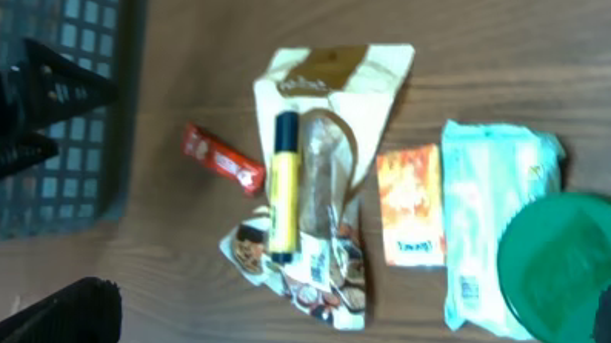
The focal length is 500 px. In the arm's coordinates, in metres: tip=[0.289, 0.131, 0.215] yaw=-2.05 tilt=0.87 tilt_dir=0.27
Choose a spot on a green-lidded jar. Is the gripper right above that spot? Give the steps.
Green-lidded jar: at (585, 240)
Where the gripper would land: (581, 254)
Gap right in the image ≈ 0.002 m
Gap up in the image ≈ 0.005 m
Image right, in the arm's axes = (cos(yaw), sin(yaw)) = (cos(-2.05), sin(-2.05)) = (-0.461, -0.887)
Image up, in the arm's axes = (-sin(yaw), cos(yaw)) = (0.887, -0.461)
Move = gap right × image right + gap up × image up = 0.002 × (-0.461, -0.887) + 0.005 × (0.887, -0.461) = (0.004, -0.004) m
Goal = tip + move = (0.289, 0.131) + (0.004, -0.004) = (0.293, 0.127) m
Distance to move = √(0.004² + (-0.004)²) = 0.006 m
Lined up (within 0.02 m)? 0.006 < 0.02, so yes
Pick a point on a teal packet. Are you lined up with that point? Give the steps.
Teal packet: at (504, 157)
Where the gripper would land: (581, 254)
Gap right in the image ≈ -0.054 m
Gap up in the image ≈ 0.046 m
Image right, in the arm's axes = (cos(yaw), sin(yaw)) = (cos(-2.05), sin(-2.05)) = (-0.461, -0.887)
Image up, in the arm's axes = (-sin(yaw), cos(yaw)) = (0.887, -0.461)
Move = gap right × image right + gap up × image up = -0.054 × (-0.461, -0.887) + 0.046 × (0.887, -0.461) = (0.066, 0.027) m
Goal = tip + move = (0.289, 0.131) + (0.066, 0.027) = (0.355, 0.158) m
Distance to move = √(0.066² + 0.027²) = 0.071 m
Lined up (within 0.02 m)? 0.071 ≥ 0.02, so no
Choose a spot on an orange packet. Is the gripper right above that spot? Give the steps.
Orange packet: at (411, 200)
Where the gripper would land: (581, 254)
Gap right in the image ≈ -0.122 m
Gap up in the image ≈ 0.023 m
Image right, in the arm's axes = (cos(yaw), sin(yaw)) = (cos(-2.05), sin(-2.05)) = (-0.461, -0.887)
Image up, in the arm's axes = (-sin(yaw), cos(yaw)) = (0.887, -0.461)
Move = gap right × image right + gap up × image up = -0.122 × (-0.461, -0.887) + 0.023 × (0.887, -0.461) = (0.077, 0.098) m
Goal = tip + move = (0.289, 0.131) + (0.077, 0.098) = (0.366, 0.229) m
Distance to move = √(0.077² + 0.098²) = 0.125 m
Lined up (within 0.02 m)? 0.125 ≥ 0.02, so no
